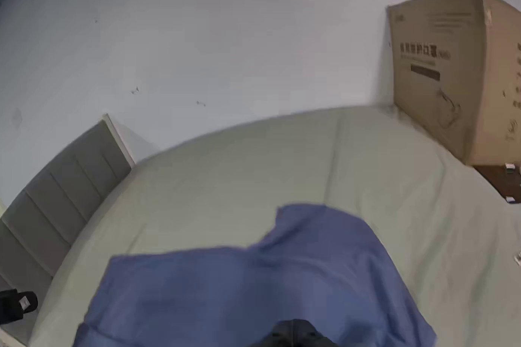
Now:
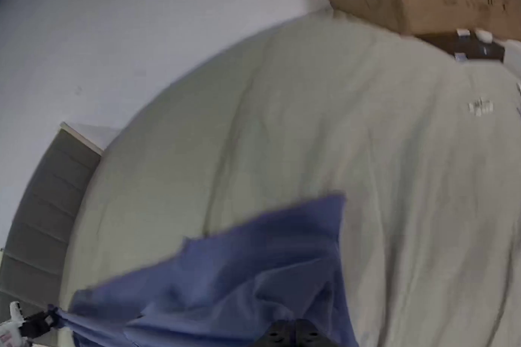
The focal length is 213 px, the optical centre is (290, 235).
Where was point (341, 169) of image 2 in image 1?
[441, 325]
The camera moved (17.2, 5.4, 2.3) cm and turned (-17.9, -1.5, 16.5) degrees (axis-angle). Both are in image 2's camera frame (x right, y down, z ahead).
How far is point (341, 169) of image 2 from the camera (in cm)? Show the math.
In image 1: (441, 325)
Lens distortion: too large to triangulate
Depth ≈ 21.1 cm
